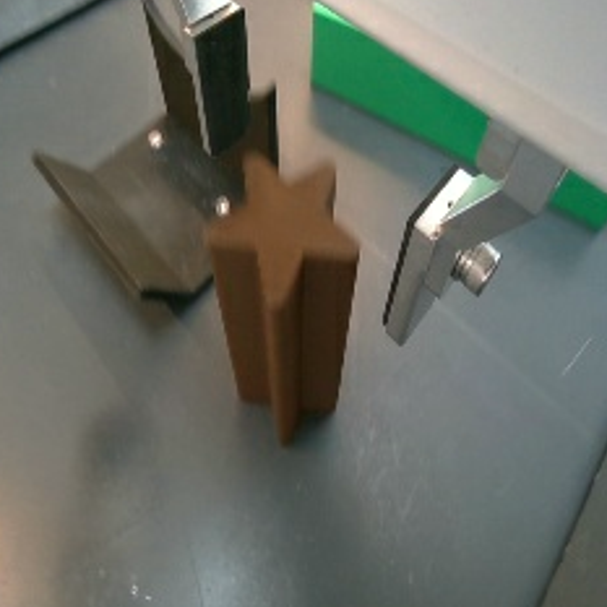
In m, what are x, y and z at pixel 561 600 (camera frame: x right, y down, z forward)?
(0.107, 0.093, 0.175)

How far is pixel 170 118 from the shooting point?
1.017 ft

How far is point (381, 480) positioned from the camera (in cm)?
20.6

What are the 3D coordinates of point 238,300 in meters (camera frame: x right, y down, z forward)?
(-0.026, -0.001, 0.160)

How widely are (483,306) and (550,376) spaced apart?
45 millimetres

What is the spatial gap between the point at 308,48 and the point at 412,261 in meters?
0.301

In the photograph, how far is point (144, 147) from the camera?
0.296m

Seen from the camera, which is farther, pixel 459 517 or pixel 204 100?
pixel 459 517

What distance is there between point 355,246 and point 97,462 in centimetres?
16.1

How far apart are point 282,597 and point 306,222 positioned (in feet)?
0.419

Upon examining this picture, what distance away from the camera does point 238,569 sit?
18.8 cm

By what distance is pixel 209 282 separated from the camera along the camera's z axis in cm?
25.4

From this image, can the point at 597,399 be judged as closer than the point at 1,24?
Yes

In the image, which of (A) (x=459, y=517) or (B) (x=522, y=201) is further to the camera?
(A) (x=459, y=517)

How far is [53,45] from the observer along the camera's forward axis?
36.6 cm

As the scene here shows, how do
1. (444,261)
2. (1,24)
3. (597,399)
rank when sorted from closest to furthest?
(444,261)
(597,399)
(1,24)

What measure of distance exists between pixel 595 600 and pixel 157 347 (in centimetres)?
22.3

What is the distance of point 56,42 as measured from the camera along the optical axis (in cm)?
36.8

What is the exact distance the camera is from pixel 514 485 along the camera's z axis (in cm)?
20.6

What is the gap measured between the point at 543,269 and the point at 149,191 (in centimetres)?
26.3

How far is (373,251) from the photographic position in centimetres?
26.7

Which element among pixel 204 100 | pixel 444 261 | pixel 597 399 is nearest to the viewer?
pixel 444 261

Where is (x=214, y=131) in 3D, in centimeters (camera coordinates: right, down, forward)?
(-3.2, -4.7, 14.5)
